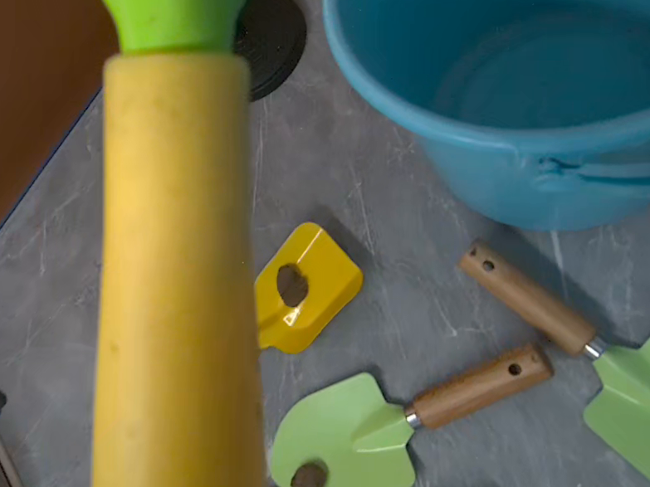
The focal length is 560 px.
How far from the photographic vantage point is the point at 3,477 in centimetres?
48.6

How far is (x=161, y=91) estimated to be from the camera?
66mm

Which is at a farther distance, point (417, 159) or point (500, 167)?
point (417, 159)

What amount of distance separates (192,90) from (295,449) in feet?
1.248

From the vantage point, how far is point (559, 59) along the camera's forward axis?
0.438m

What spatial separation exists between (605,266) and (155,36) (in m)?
0.381

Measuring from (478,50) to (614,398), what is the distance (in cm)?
23.5

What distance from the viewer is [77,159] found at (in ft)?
1.881

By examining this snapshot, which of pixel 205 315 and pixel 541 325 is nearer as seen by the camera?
pixel 205 315

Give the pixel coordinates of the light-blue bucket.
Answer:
[482,170]

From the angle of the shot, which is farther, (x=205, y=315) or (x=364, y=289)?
(x=364, y=289)

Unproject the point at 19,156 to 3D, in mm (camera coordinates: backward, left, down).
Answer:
(-612, 371, -99)

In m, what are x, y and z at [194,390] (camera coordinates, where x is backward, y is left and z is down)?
(-0.068, 0.016, 0.017)

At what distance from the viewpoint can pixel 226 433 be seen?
0.229ft

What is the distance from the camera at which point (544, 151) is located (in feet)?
0.797

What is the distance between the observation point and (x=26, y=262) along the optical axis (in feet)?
1.822

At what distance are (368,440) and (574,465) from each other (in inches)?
4.52

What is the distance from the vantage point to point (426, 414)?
1.251 feet
